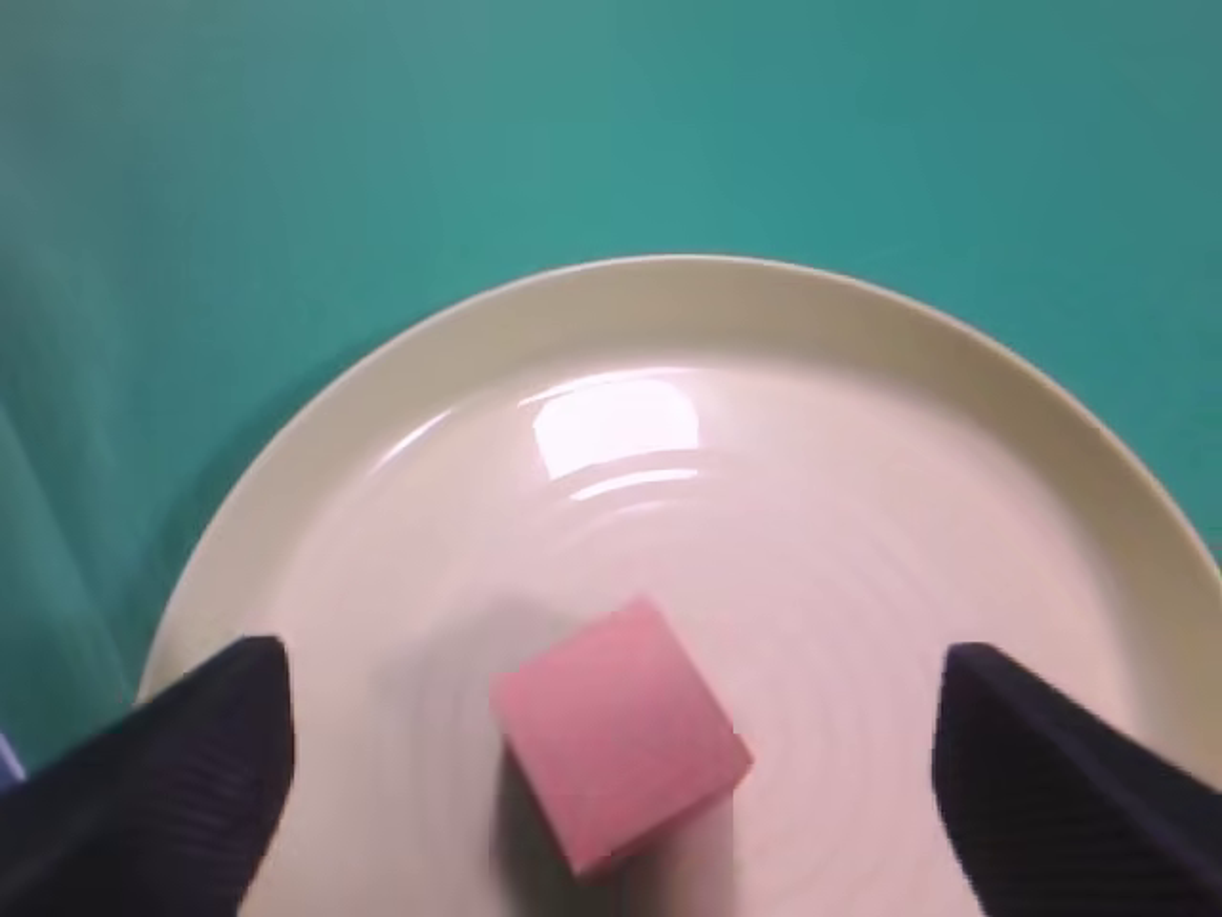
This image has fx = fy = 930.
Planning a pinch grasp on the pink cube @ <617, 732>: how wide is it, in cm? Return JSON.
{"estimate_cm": 3.0}

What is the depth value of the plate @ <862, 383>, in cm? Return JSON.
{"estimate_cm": 20.5}

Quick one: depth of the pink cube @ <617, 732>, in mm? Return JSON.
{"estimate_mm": 139}

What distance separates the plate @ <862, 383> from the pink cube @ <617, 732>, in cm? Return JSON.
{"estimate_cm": 10.1}

